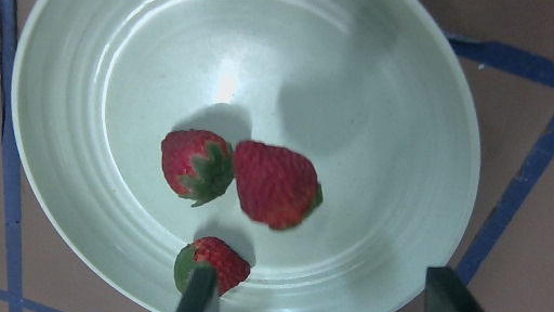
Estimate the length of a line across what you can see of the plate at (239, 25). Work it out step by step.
Actual span ≈ 18.9 cm
Edge pixels: (18, 48), (473, 201)
Span in pixels = √((473 − 18)² + (201 − 48)²) = 480 px
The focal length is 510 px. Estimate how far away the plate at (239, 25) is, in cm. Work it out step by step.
Distance = focal length × actual span / span in pixels = 510 × 18.9 / 480 = 20.1 cm
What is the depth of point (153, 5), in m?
0.20
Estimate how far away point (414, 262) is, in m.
0.23
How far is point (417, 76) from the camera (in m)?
0.19
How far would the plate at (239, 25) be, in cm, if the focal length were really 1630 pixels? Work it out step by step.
Distance = focal length × actual span / span in pixels = 1630 × 18.9 / 480 = 64.2 cm
